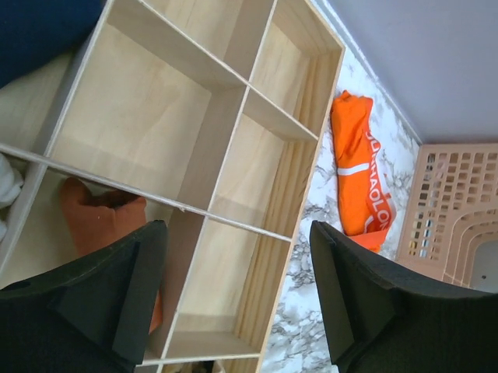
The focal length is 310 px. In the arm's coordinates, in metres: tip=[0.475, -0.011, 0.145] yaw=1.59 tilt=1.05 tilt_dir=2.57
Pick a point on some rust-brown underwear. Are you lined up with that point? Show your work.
Rust-brown underwear: pixel (99, 221)
Spot straight below the gripper: (134, 207)
Gap right in the picture ≈ -0.040 m
Gap up in the picture ≈ -0.001 m
Picture right, in the arm's axes = (cos(yaw), sin(yaw)) = (cos(1.59), sin(1.59)) = (-0.019, 1.000)
Picture up, in the arm's axes = (-sin(yaw), cos(yaw)) = (-1.000, -0.019)
Move = gap right × picture right + gap up × picture up = -0.040 × (-0.019, 1.000) + (-0.001) × (-1.000, -0.019) = (0.002, -0.040) m
New position = tip + move = (0.475, -0.011) + (0.002, -0.040) = (0.477, -0.051) m
Distance to move = √(0.002² + (-0.040)²) = 0.040 m
Lined up (within 0.02 m)? 0.040 ≥ 0.02, so no
